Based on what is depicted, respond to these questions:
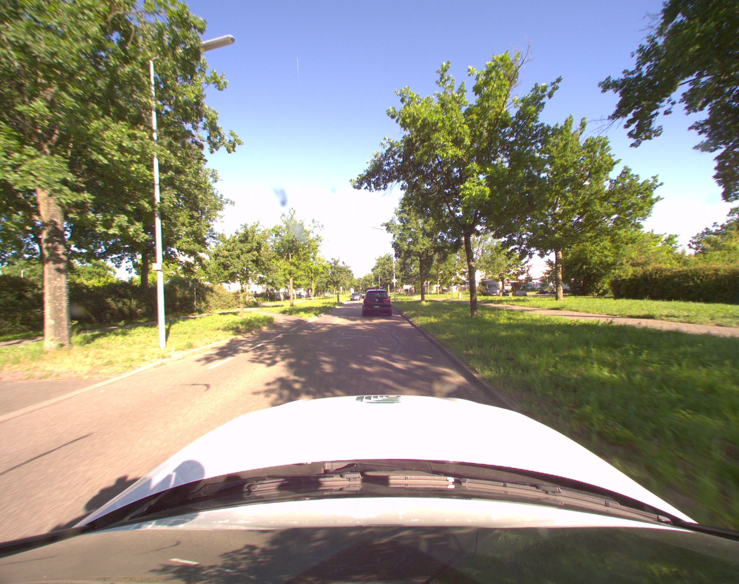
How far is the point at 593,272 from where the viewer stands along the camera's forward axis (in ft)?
86.3

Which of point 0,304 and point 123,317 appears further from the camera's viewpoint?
point 123,317

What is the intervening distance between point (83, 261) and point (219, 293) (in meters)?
13.5

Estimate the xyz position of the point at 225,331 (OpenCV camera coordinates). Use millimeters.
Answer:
(-6018, 1630, 11183)

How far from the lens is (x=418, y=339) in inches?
337

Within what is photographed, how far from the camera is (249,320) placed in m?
14.3

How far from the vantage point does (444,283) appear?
66848 millimetres

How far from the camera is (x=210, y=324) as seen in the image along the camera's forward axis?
41.6ft

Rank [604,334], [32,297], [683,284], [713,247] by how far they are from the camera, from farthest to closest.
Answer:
[713,247], [683,284], [32,297], [604,334]

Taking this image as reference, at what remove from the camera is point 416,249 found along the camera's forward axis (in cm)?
2113

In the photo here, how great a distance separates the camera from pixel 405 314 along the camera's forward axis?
16458 mm

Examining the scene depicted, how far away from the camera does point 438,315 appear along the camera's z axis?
515 inches

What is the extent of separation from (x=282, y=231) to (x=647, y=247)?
113 feet

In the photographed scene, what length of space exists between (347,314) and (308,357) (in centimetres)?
1253

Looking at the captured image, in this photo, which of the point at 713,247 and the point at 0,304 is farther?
the point at 713,247

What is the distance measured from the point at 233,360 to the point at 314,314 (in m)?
11.1

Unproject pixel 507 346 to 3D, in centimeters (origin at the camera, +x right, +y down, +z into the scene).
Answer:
(299, 123, 620)

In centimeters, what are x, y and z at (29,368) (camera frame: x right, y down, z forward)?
(-766, 171, 615)

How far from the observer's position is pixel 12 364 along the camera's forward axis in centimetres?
638

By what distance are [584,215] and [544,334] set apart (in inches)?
560

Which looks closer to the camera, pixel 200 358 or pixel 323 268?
pixel 200 358

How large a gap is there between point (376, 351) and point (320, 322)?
7859mm

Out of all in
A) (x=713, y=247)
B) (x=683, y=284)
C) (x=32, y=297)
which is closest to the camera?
(x=32, y=297)
